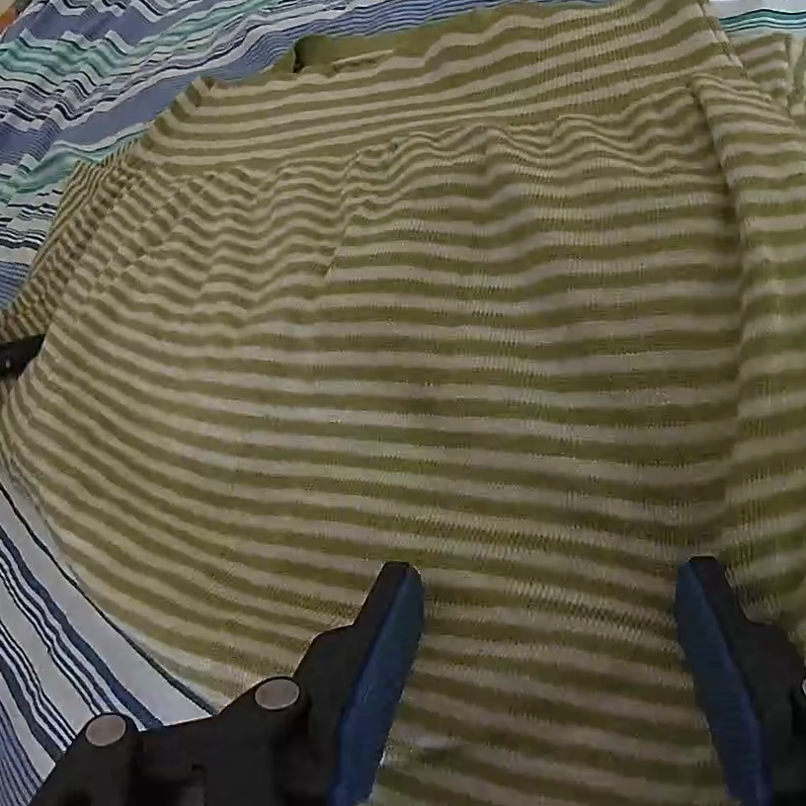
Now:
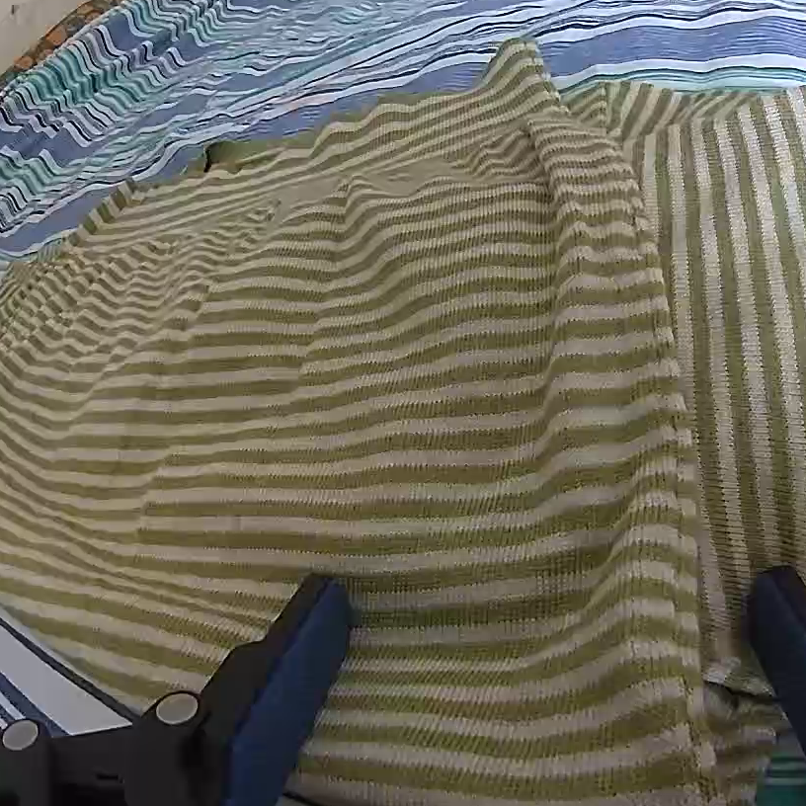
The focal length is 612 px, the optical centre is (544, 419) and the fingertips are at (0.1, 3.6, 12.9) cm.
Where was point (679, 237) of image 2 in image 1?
out of view
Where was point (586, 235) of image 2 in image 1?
[773, 266]
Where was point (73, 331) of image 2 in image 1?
[161, 283]
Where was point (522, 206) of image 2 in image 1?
[695, 211]
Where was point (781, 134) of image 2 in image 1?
out of view
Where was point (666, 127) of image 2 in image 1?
out of view
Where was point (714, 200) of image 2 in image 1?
out of view
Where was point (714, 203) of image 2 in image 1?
out of view
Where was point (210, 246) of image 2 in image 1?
[314, 186]
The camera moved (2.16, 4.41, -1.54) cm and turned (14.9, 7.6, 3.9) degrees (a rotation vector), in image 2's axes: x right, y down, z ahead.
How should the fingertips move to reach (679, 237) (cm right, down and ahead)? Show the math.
Match in image 1: out of view, so can't triangulate
Depth ≈ 13.6 cm
Right of the camera ≈ 3.2 cm
Down from the camera ≈ -4.3 cm
From the fingertips = (right, down, depth) − fingertips = (3.2, -4.3, 13.6) − (0.1, 3.6, 12.9) = (3.1, -7.9, 0.7) cm
Between the fingers? no
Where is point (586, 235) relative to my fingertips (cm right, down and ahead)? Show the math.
Match in image 1: (773, 266)
Lens distortion: significant, but it mostly cancels in the depth
With the camera's turn undone = (773, 266) rotated by (-14.9, -7.6, -3.9) degrees = (674, 420)
Disparity in y = 420 − 235 = 185 px
Pixels from centre = 420 − 419 = 1 px
Depth = (focal length × move down − pixels from centre × move ahead) / disparity = (612 × 4.41 − 1 × (-1.54)) / 185 = (2698.92 − (-1.54)) / 185 = 2700.46 / 185 = 14.6 cm
Right of the camera ≈ 1.0 cm
Down from the camera ≈ -4.6 cm
From the fingertips = (right, down, depth) − fingertips = (1.0, -4.6, 14.6) − (0.1, 3.6, 12.9) = (0.9, -8.2, 1.7) cm
Between the fingers? no
